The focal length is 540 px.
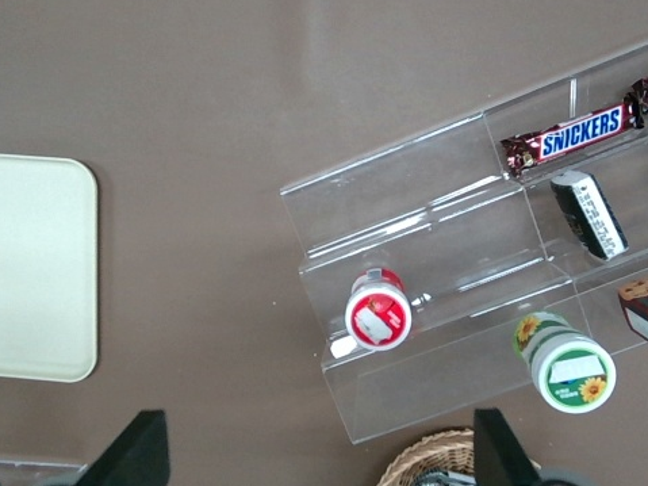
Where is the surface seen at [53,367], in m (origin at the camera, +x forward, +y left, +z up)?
(0.649, 0.311, -0.143)

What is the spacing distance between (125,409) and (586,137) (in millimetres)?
576

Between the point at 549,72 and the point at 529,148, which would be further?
the point at 549,72

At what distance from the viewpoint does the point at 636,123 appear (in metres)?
0.47

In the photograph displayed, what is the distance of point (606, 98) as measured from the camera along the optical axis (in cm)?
53.2

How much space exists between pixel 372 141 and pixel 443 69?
0.340 feet

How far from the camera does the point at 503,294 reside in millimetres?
570

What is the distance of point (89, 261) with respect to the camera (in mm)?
622

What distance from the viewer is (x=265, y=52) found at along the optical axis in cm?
56.3

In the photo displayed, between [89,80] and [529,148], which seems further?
[89,80]

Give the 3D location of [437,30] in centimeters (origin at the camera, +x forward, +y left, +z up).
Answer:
(54.1, -11.7, 21.8)

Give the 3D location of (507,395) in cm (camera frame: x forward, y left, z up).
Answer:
(59.7, -20.7, -17.2)

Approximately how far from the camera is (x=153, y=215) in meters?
0.61

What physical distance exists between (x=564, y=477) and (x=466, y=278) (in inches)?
10.02

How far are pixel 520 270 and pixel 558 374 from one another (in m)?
0.24

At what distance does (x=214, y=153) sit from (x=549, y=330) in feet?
1.27

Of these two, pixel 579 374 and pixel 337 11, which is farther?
pixel 337 11

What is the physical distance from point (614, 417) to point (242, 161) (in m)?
0.50

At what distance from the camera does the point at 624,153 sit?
21.10 inches

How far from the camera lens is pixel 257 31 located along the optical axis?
1.841 feet

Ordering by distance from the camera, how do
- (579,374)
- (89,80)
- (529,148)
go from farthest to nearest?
(89,80) > (529,148) > (579,374)

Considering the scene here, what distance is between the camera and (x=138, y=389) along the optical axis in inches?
25.26

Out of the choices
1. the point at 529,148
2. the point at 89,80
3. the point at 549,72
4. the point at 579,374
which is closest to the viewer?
the point at 579,374
